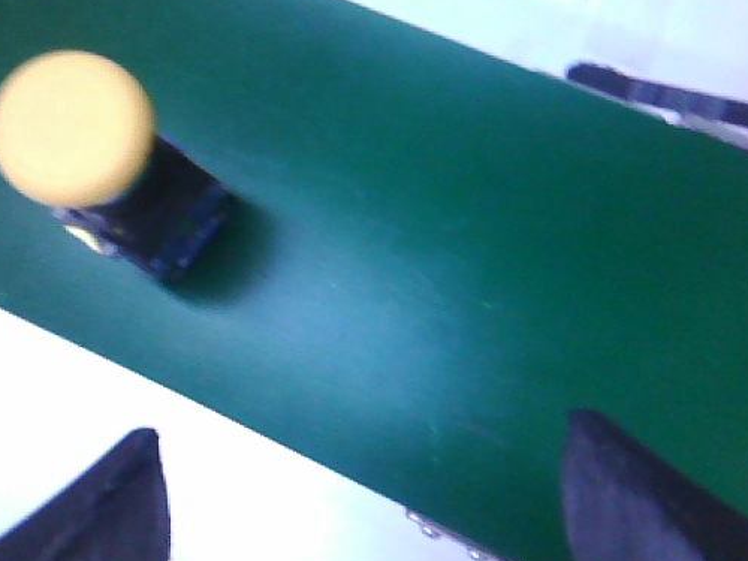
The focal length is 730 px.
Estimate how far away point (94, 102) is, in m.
0.17
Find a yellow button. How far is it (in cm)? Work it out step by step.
Position in the image: (71, 124)
Edge pixels: (70, 51), (70, 207)
Size in the image = 207 - 51 = 156 px
Physical size ≈ 3.7 cm
Depth = focal length * physical size / size in the image = 730 * 3.7 / 156 = 17.3 cm
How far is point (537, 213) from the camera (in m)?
0.24
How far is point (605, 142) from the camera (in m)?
0.25
